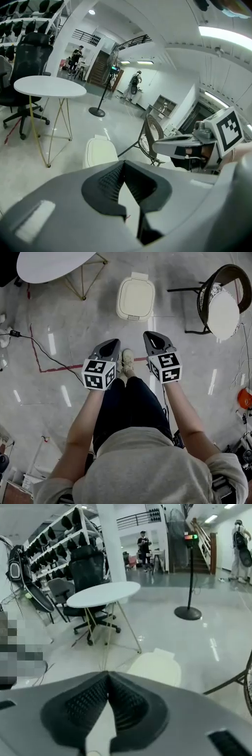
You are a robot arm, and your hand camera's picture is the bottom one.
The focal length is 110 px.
The bin at (156,666) is at a depth of 0.46 m.
Between the surface at (156,579) and the surface at (83,538), the one lying at greater depth is the surface at (156,579).
The camera is separated from the surface at (90,574) by 1.23 m.
Relative to the camera, the surface at (175,578) sits at a depth of 2.44 m.
Of the surface at (89,671) and the surface at (128,610), the more distant from the viewpoint is the surface at (128,610).
The Euclidean distance from the bin at (156,666) to the surface at (156,579) measures 2.51 m.
